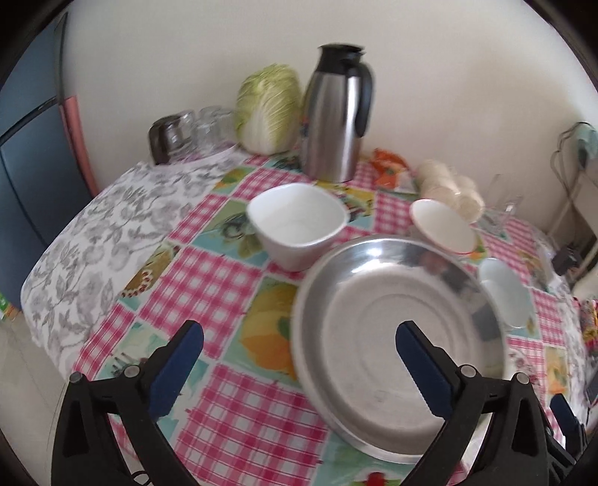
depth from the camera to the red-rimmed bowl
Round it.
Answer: 0.31 metres
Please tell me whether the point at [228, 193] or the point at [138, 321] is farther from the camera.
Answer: the point at [228, 193]
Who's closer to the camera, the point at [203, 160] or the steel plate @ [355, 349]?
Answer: the steel plate @ [355, 349]
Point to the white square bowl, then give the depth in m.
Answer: [299, 224], 0.34 metres
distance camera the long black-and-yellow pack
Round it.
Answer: no long black-and-yellow pack in view
